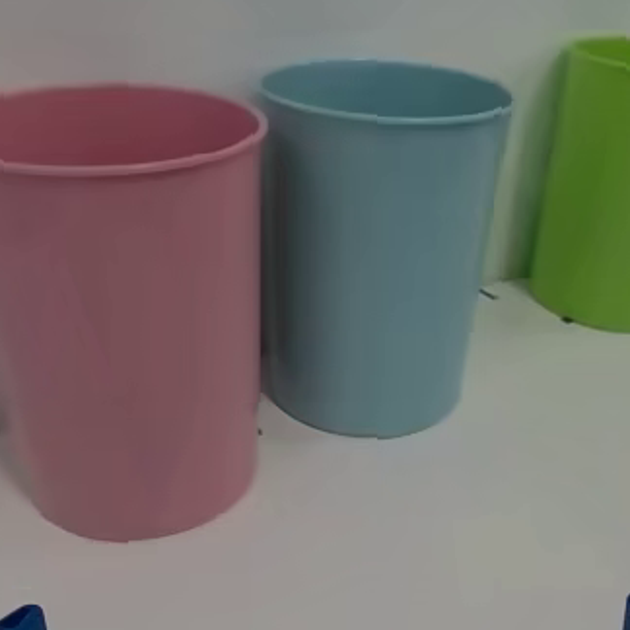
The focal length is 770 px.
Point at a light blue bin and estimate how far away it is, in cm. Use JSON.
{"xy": [380, 210], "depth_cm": 44.8}
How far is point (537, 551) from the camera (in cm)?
45.1
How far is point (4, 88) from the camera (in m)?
0.431
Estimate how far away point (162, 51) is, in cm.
47.2
